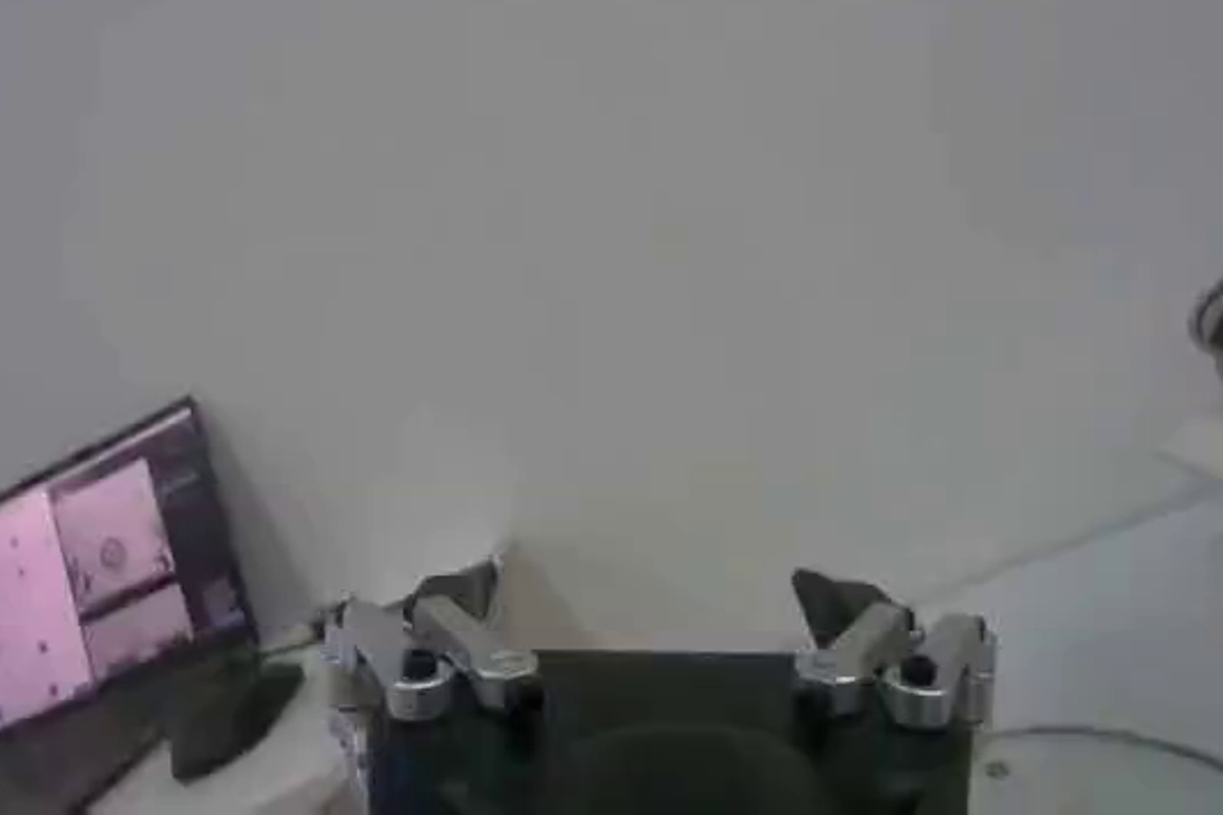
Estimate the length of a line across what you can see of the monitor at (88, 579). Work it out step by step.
Actual span ≈ 23.4 cm
Endpoints: (47, 470), (124, 672)
Span in pixels = sqrt((124 - 47)^2 + (672 - 470)^2) = 216 px
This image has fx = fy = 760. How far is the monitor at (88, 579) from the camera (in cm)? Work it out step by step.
Depth = focal length * actual span / span in pixels = 760 * 23.4 / 216 = 82.3 cm
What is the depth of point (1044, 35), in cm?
56.5
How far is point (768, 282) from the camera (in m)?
0.645
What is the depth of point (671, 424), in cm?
69.0
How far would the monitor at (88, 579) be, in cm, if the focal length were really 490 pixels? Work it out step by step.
Depth = focal length * actual span / span in pixels = 490 * 23.4 / 216 = 53.1 cm
